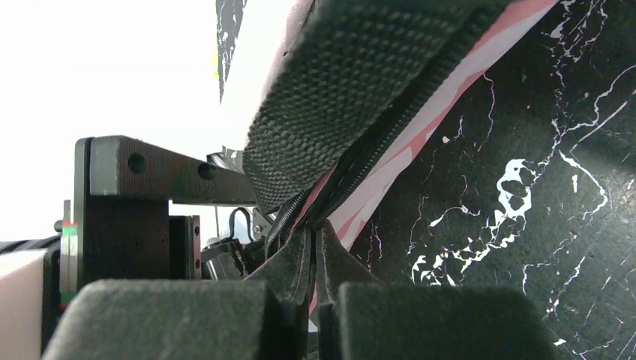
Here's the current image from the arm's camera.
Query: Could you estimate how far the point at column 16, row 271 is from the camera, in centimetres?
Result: about 10.1 cm
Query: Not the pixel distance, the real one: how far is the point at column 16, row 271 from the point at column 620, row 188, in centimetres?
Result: about 27.7 cm
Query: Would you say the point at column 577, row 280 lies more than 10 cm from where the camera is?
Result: yes
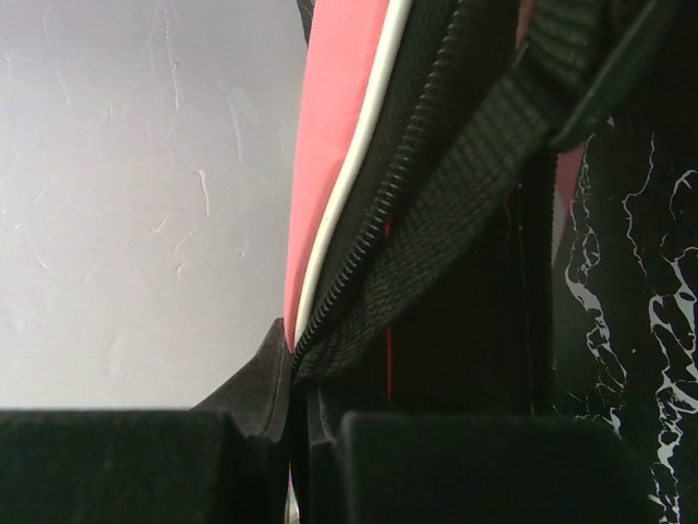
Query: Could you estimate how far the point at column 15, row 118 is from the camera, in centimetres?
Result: about 43.4 cm
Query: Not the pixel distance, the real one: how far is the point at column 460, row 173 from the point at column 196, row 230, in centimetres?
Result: about 52.3 cm
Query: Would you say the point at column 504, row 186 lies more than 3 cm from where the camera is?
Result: yes
